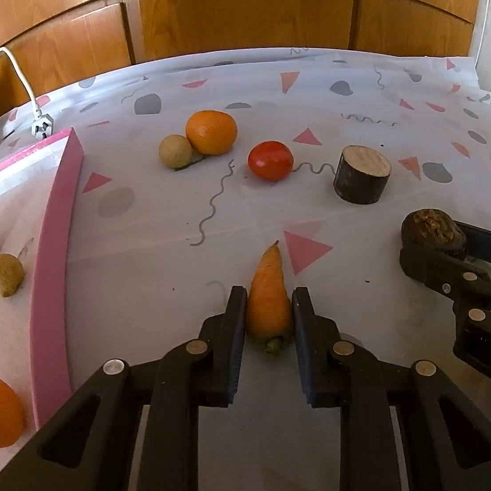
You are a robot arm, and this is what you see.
The true width of the red tomato is 3 centimeters.
Depth-wise, of the small tan ball fruit and the pink-rimmed tray, the nearer is the pink-rimmed tray.
In reality, the orange carrot is 2 centimeters wide.
Measured from the camera, the orange carrot is 11 centimeters away.
The 3D distance between the dark cut cylinder at (362,174) and the small tan ball fruit at (175,151) comes to 13 centimeters.
The estimated depth of the dark cut cylinder from the camera is 16 centimeters.
